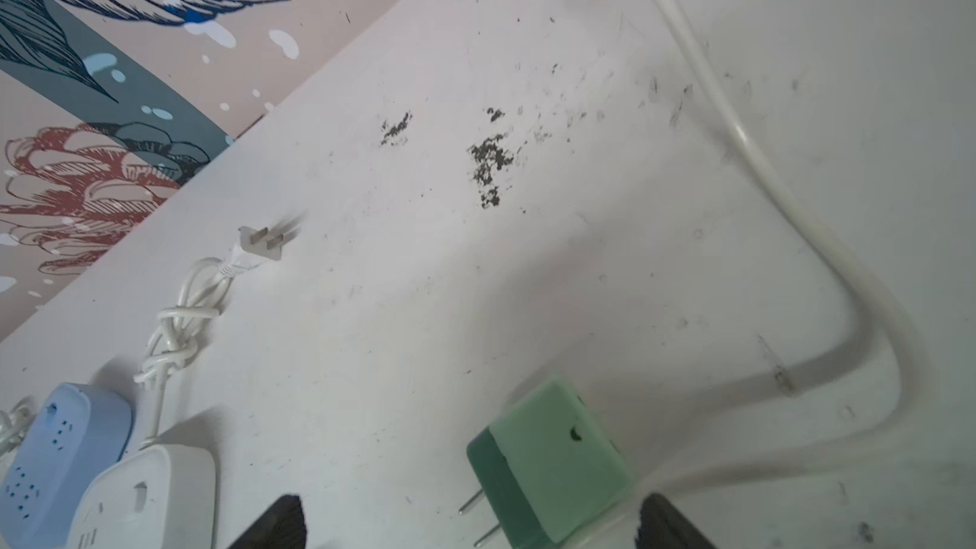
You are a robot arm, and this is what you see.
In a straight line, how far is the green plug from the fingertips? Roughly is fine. Roughly 49 mm.
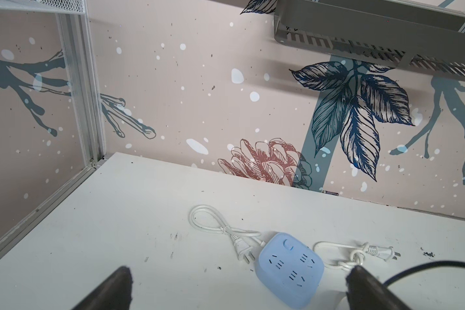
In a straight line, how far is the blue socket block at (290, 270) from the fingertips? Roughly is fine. Roughly 306 mm.
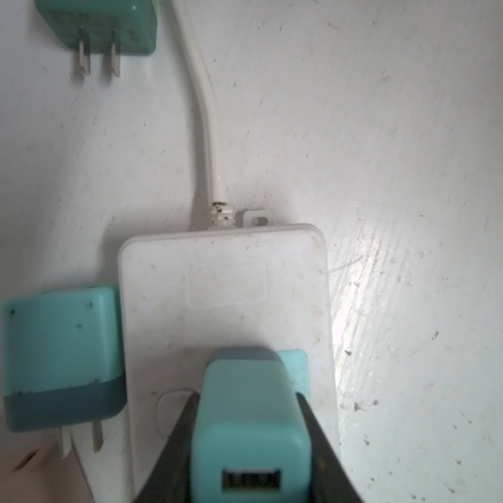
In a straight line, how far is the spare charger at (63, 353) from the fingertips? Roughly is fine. Roughly 67 mm.
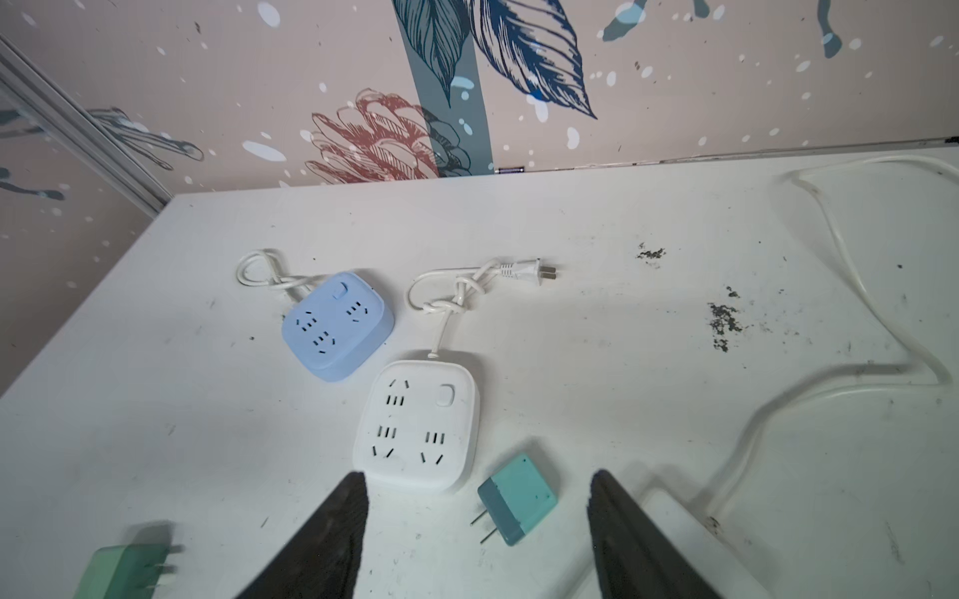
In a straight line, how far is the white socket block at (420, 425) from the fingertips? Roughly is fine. Roughly 195 mm.
